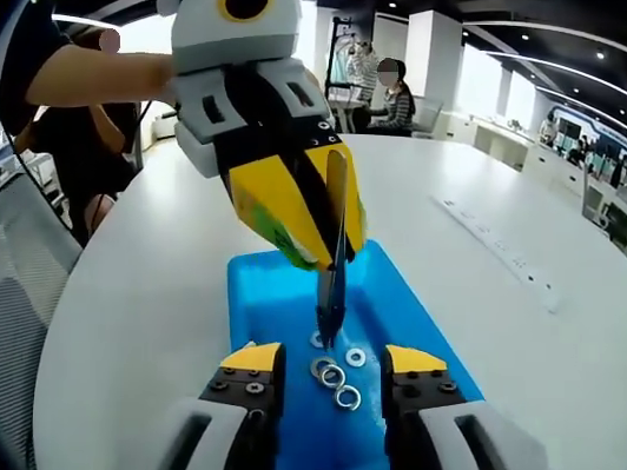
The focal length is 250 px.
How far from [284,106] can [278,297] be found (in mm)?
151

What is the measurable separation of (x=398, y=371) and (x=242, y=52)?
17.7cm

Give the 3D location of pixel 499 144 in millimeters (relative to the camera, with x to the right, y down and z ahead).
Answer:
(2235, -1130, 2275)

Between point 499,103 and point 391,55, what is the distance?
8.642ft

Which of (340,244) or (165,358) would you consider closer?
(340,244)

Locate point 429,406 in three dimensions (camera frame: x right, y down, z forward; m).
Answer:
(0.035, 0.054, 0.058)

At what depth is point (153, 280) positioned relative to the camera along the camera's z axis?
22.4 centimetres

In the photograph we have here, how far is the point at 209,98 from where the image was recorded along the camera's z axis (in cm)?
10.6

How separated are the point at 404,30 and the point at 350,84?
3.042m

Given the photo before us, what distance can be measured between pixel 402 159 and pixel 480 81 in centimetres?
490.0

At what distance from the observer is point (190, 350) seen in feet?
0.549

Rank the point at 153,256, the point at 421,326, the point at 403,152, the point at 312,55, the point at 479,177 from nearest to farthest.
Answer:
the point at 421,326
the point at 153,256
the point at 479,177
the point at 403,152
the point at 312,55

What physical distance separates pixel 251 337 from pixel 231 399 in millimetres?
122

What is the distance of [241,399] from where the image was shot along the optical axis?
67 mm

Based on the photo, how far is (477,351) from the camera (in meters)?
0.166

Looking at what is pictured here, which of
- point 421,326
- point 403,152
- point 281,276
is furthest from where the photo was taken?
point 403,152

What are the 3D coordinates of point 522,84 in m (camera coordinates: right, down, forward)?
(4.325, -3.269, 3.113)

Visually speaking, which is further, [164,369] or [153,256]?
[153,256]

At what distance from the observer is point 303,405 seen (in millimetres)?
138

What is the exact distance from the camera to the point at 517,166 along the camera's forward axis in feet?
7.258

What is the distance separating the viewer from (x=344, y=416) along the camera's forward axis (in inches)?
5.18

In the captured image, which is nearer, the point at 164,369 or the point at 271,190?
the point at 271,190

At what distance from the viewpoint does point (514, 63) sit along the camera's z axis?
296.9cm
